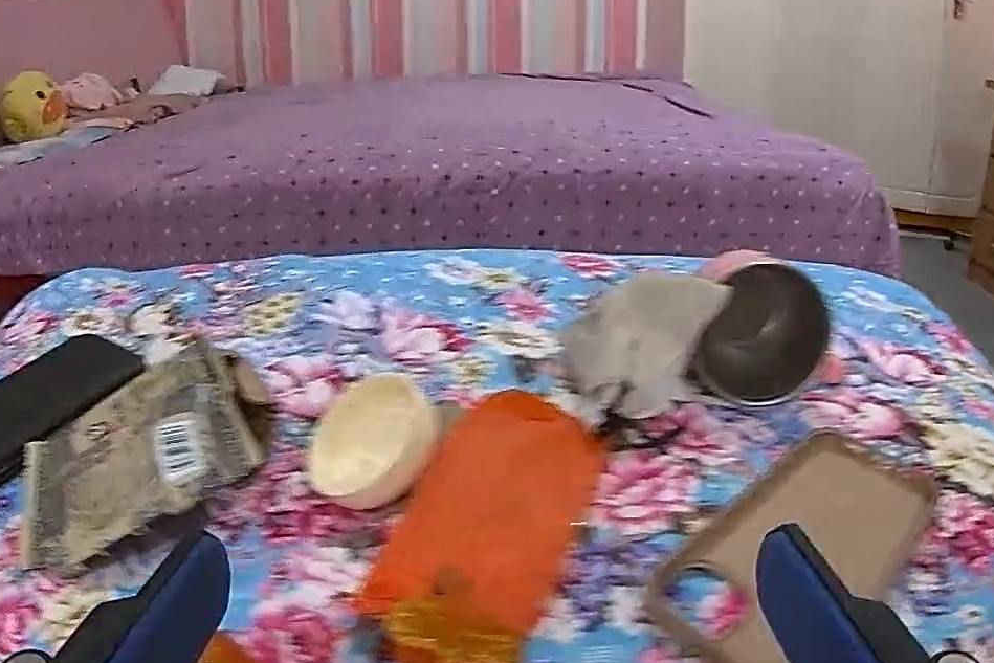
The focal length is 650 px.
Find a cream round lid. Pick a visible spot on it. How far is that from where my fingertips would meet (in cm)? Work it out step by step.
Where the fingertips would meet: at (487, 524), depth ≈ 13.1 cm
Cream round lid: at (375, 454), depth ≈ 26.0 cm
Ahead = object depth − fingertip depth = 26.0 − 13.1 = 12.9 cm
Right of the fingertips ≈ -4.6 cm
Down from the fingertips ≈ 0.6 cm
Distance = √(ahead² + right² + down²) = √(12.9² + (-4.6)² + 0.6²) = 13.7 cm
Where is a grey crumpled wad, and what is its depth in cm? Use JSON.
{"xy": [637, 338], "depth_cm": 30.9}
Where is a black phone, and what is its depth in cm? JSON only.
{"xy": [19, 422], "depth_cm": 28.1}
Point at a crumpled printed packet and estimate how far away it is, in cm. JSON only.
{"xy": [145, 464], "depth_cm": 23.5}
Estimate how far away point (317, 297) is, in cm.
42.2
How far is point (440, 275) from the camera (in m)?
0.437
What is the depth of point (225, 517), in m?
0.254
